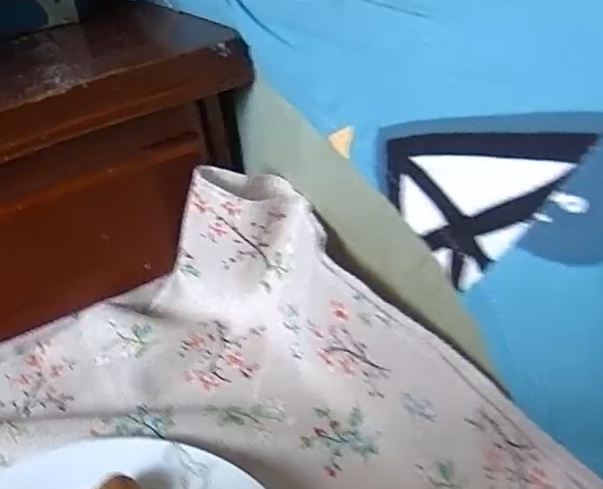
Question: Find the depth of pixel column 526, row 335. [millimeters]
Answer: 221 mm.

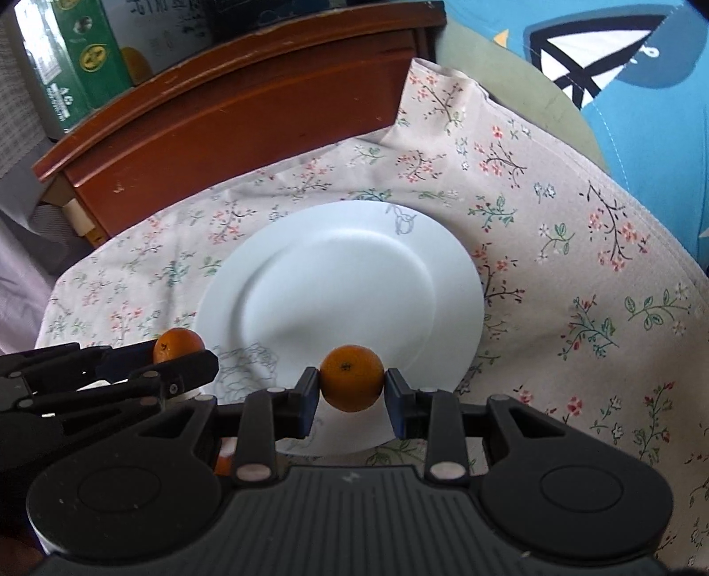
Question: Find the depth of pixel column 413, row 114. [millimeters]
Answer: 300 mm.

